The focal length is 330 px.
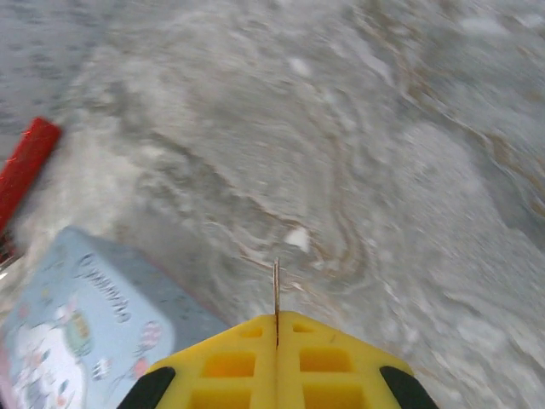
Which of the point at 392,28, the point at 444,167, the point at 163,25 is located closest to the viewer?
the point at 444,167

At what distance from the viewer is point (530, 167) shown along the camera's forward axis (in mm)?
209

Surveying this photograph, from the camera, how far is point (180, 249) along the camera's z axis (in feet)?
1.051

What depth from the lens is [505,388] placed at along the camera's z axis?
0.178 metres

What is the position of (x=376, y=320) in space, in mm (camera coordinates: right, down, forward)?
(68, 77, 219)

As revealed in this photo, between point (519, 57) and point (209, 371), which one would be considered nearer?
point (209, 371)

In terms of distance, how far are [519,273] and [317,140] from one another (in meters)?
0.174

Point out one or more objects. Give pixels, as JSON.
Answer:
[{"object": "thin key", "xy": [275, 285]}]

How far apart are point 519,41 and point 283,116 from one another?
7.47 inches

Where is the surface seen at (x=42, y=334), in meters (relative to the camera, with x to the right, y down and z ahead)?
(-0.179, 0.100, 0.254)

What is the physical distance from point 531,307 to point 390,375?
0.177m

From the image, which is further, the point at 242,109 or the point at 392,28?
the point at 242,109

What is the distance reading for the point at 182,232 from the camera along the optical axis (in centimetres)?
32.7

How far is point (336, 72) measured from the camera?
308 millimetres

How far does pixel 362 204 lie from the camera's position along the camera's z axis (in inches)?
9.91

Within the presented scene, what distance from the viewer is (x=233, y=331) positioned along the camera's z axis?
0.080 m

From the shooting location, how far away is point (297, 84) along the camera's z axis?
326 millimetres

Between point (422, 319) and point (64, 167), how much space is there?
1.635 ft
